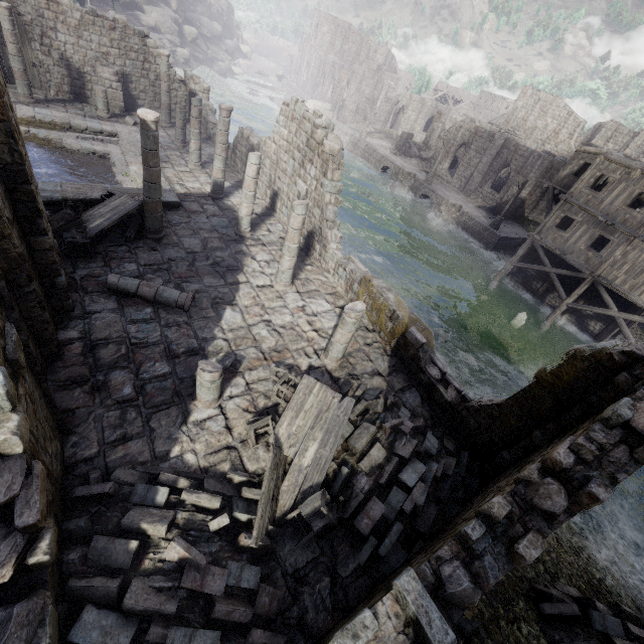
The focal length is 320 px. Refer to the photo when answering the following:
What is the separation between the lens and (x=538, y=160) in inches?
1238

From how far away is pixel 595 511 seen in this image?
12.3m

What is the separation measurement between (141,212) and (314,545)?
11.5 metres

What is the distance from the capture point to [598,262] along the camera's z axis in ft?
66.2

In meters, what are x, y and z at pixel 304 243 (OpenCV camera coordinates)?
(-0.80, -3.61, 14.71)

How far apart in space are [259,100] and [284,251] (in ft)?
193

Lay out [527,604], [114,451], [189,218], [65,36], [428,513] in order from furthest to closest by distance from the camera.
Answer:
[65,36] > [189,218] > [527,604] > [428,513] > [114,451]

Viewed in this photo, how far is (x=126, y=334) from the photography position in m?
8.38

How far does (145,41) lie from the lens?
65.6 ft

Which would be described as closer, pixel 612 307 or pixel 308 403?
pixel 308 403

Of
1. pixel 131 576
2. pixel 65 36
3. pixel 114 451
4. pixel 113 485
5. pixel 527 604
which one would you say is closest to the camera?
pixel 131 576

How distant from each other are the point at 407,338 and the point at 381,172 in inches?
1458

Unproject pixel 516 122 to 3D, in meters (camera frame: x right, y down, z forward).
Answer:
(31.05, -31.85, 51.34)

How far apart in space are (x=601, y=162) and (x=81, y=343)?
27646mm

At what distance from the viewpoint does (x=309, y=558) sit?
19.9 feet

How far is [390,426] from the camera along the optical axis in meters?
7.93

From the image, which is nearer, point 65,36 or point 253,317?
point 253,317

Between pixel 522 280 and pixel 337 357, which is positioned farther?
pixel 522 280

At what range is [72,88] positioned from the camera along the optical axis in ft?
64.6

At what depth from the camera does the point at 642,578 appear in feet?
34.6

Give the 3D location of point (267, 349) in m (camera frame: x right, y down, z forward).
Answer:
(-1.64, 0.83, 9.62)

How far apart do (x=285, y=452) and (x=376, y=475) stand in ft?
6.87

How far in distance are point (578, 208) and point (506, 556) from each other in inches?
931
